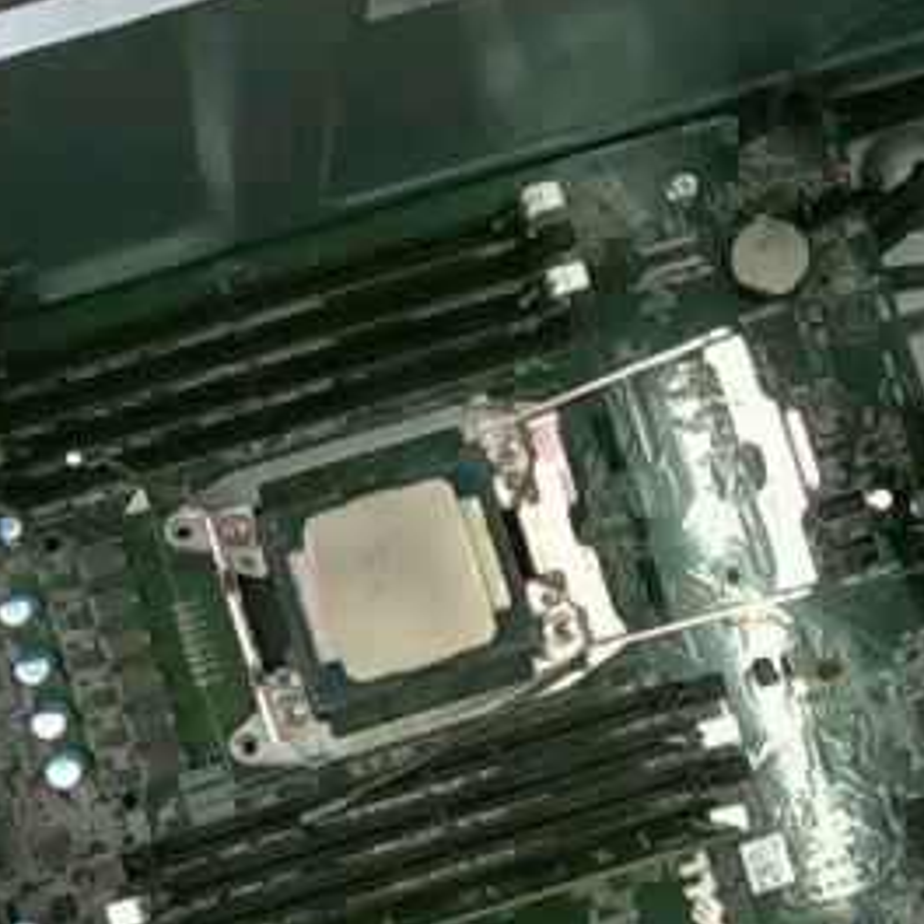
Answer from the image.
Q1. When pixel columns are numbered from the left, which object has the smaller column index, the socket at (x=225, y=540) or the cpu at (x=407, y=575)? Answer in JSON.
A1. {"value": "the socket"}

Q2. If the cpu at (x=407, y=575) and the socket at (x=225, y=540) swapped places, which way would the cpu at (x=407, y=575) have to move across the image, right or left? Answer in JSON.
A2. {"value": "left"}

